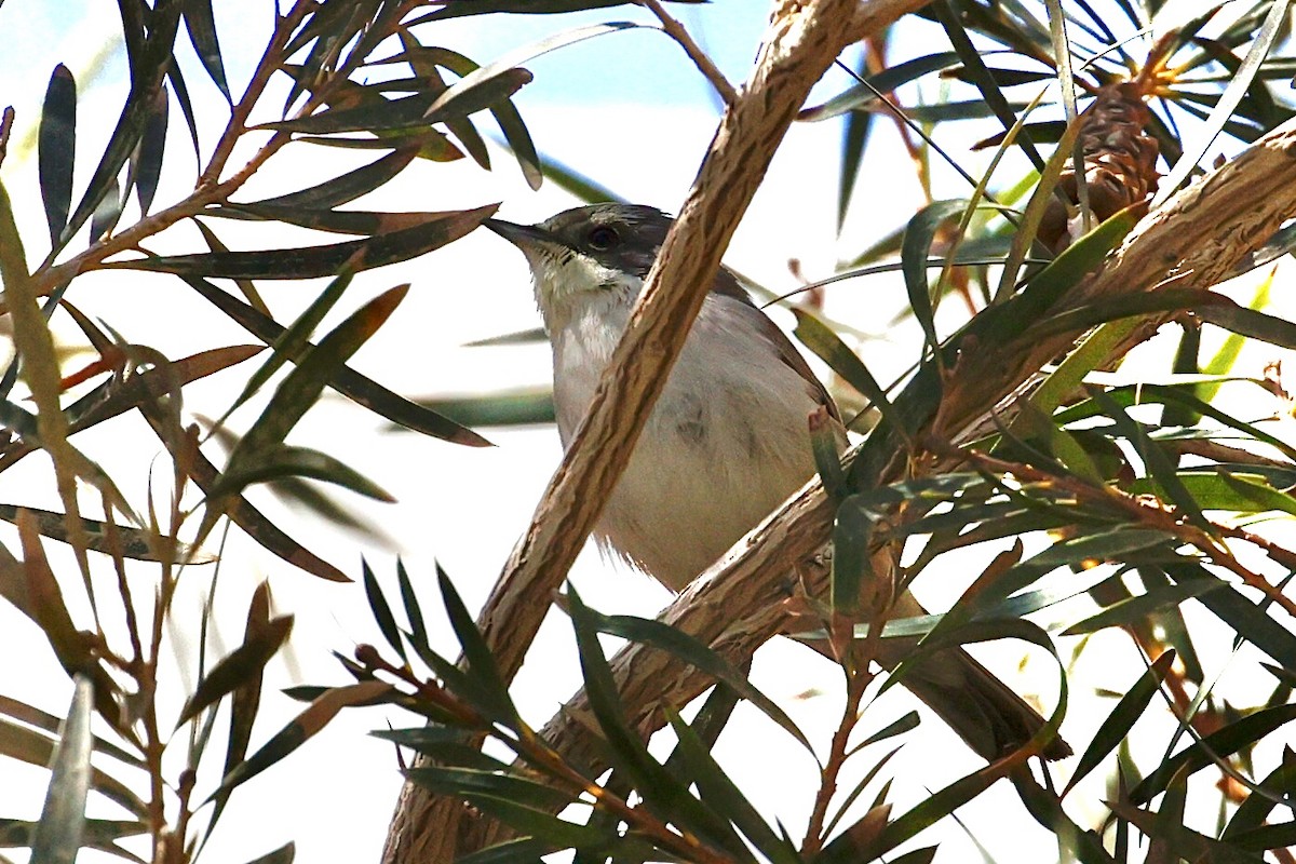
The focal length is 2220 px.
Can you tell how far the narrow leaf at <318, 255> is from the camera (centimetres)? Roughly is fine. Approx. 36 centimetres
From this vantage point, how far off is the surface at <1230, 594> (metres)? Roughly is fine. Approx. 0.32 metres
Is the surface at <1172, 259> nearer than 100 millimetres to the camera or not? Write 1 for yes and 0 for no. 0
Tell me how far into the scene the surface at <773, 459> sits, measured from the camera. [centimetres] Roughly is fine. Approx. 52 centimetres
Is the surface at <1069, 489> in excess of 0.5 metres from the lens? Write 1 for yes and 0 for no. 0
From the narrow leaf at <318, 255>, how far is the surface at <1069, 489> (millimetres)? Approx. 131 millimetres
